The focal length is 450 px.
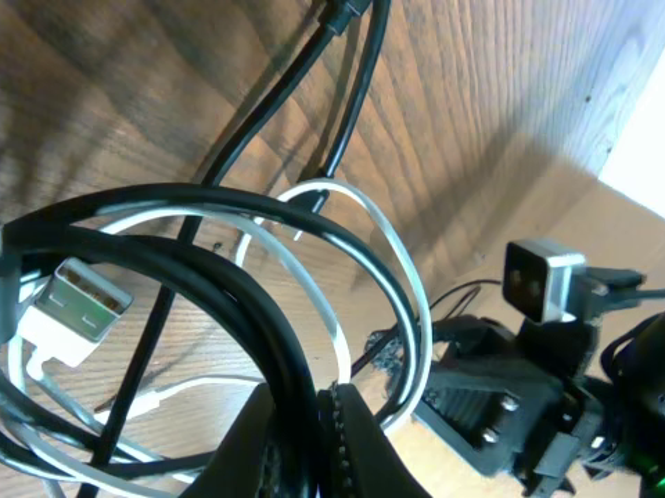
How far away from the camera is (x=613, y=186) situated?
3.113 ft

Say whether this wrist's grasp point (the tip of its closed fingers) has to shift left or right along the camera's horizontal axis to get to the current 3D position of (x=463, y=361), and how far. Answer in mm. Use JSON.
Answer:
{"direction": "right", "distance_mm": 72}

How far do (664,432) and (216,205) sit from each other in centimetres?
29.9

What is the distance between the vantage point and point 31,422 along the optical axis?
0.097m

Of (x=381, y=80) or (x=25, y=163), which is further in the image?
(x=381, y=80)

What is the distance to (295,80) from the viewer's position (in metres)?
0.123

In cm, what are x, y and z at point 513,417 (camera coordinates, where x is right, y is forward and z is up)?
(9.1, 23.2, -8.5)

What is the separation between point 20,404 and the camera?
94 millimetres

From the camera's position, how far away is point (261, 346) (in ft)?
0.261

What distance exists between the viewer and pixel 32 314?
91 millimetres

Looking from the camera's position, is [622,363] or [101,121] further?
[622,363]

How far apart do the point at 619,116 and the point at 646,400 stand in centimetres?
49.3

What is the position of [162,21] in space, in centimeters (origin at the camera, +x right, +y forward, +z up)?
(-3.5, 9.0, 4.7)

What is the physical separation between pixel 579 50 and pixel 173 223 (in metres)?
0.297

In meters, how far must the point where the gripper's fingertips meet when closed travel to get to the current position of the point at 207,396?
0.159

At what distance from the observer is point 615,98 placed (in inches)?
20.20

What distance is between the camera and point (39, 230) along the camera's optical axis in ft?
0.252

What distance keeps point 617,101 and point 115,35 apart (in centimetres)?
59.6

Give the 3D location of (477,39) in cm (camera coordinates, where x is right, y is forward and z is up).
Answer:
(6.0, 19.1, 8.8)

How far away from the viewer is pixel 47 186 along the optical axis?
3.74 inches

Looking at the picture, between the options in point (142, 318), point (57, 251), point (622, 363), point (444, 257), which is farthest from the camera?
point (444, 257)

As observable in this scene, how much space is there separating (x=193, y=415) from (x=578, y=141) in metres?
0.509

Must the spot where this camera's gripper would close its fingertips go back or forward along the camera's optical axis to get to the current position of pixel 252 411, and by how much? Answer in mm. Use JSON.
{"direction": "back", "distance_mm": 18}

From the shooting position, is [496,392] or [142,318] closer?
[142,318]

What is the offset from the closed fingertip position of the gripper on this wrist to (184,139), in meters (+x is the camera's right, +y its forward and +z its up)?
(-0.032, 0.019, 0.062)

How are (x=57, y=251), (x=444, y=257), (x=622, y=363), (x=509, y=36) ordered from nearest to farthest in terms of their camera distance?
(x=57, y=251)
(x=509, y=36)
(x=622, y=363)
(x=444, y=257)
